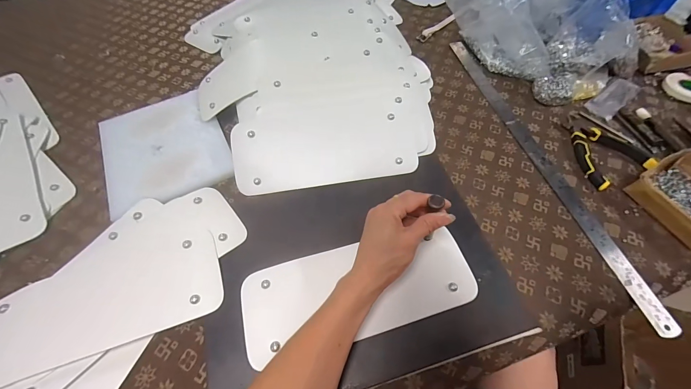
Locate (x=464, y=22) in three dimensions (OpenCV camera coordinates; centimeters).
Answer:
(26.2, -38.0, 66.5)

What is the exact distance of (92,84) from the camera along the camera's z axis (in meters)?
0.64

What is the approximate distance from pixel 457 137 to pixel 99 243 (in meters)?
0.59

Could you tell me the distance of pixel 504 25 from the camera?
598 mm

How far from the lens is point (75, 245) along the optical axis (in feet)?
1.45

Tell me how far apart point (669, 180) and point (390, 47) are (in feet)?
1.69

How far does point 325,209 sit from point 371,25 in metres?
0.41

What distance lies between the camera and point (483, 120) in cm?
56.2

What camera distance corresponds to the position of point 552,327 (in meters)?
0.38

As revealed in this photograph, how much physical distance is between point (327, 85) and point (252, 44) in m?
0.20

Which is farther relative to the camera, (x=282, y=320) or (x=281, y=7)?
(x=281, y=7)

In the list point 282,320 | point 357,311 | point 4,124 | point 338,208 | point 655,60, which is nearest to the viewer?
point 357,311

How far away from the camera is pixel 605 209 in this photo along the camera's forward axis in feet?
1.50

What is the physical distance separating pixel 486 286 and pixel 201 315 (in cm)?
37.1

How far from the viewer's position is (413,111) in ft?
1.75

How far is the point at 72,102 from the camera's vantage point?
0.61 meters

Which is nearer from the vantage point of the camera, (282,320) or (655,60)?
(282,320)

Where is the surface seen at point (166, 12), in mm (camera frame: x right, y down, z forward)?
(-469, -477, 787)

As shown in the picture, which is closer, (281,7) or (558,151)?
(558,151)

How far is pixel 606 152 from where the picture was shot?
511mm

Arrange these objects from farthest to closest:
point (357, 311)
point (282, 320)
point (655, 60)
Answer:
point (655, 60)
point (282, 320)
point (357, 311)

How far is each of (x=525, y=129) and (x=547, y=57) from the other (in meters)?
0.17

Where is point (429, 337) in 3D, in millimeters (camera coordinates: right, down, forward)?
(104, 177, 372)
